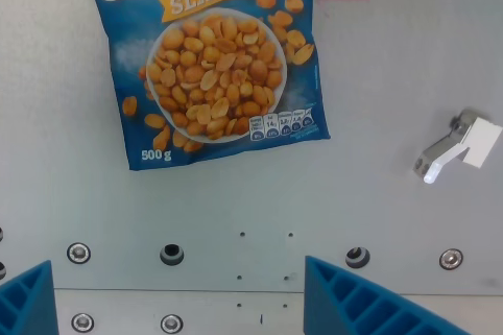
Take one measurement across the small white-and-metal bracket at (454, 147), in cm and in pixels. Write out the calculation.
True size ~ 2.6 cm
Edge pixels: (443, 137), (476, 167)
Size in the image = sqrt((476 - 443)**2 + (167 - 137)**2) = 45 px
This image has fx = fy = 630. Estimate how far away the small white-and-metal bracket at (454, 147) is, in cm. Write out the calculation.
Depth = focal length * true size / size in the image = 630 * 2.6 / 45 = 36.4 cm
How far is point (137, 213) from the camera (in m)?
0.40
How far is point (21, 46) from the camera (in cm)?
35.3
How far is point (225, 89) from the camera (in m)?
0.35
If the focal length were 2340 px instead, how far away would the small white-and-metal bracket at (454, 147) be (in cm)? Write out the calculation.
Depth = focal length * true size / size in the image = 2340 * 2.6 / 45 = 135.2 cm
